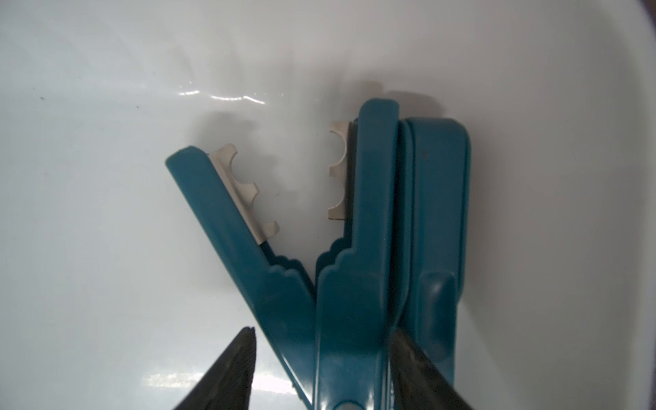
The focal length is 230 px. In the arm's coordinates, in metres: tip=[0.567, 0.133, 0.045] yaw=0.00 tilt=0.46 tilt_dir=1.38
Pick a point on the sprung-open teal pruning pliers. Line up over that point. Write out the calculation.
Sprung-open teal pruning pliers: at (284, 270)
Where the gripper would land: (321, 337)
Offset right in the picture ≈ -0.015 m
Offset up in the picture ≈ 0.025 m
Picture right, in the arm's axes = (cos(yaw), sin(yaw)) = (cos(0.00), sin(0.00)) = (1.000, 0.000)
Picture up, in the arm's axes = (-sin(yaw), cos(yaw)) = (0.000, 1.000)
Move = offset right × picture right + offset up × picture up = -0.015 × (1.000, 0.000) + 0.025 × (0.000, 1.000) = (-0.015, 0.025) m
Goal = tip + move = (0.567, 0.133) + (-0.015, 0.025) = (0.552, 0.158) m
Length of the move = √((-0.015)² + 0.025²) = 0.029 m
Lined up already (within 0.02 m)? 0.029 ≥ 0.02, so no
